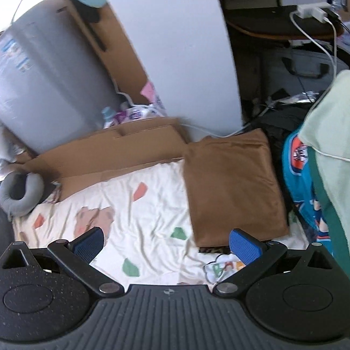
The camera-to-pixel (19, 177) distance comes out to 854 mm.
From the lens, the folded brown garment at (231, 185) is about 532 mm away.
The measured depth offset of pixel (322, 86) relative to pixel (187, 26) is 158 mm.
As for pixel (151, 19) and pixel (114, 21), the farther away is pixel (114, 21).
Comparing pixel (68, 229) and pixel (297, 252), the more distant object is pixel (68, 229).
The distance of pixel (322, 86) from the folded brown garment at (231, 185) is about 526 mm.
